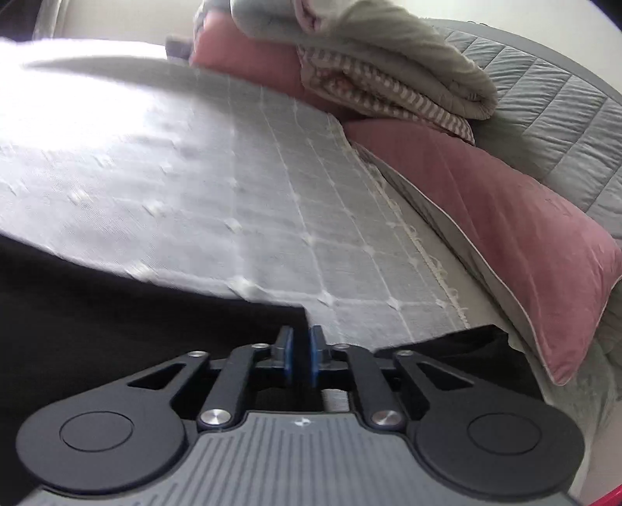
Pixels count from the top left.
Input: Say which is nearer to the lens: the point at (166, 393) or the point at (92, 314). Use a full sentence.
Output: Comparing the point at (166, 393) and the point at (92, 314), the smaller distance from the camera belongs to the point at (166, 393).
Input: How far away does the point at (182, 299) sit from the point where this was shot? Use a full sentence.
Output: The camera sees the point at (182, 299) at a depth of 159 mm.
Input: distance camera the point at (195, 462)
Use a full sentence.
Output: The point at (195, 462) has a depth from the camera of 42 mm.
